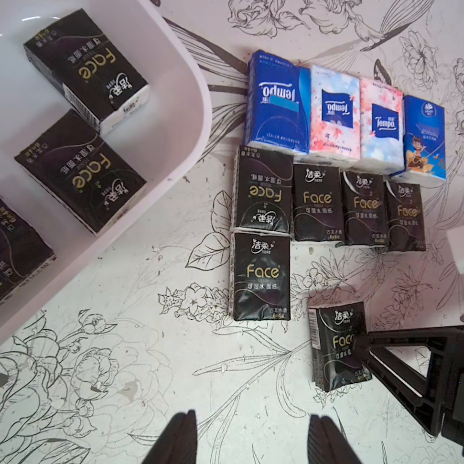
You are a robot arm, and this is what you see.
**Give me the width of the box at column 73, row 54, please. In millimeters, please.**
46 millimeters

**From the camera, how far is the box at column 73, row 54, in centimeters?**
20.8 centimeters

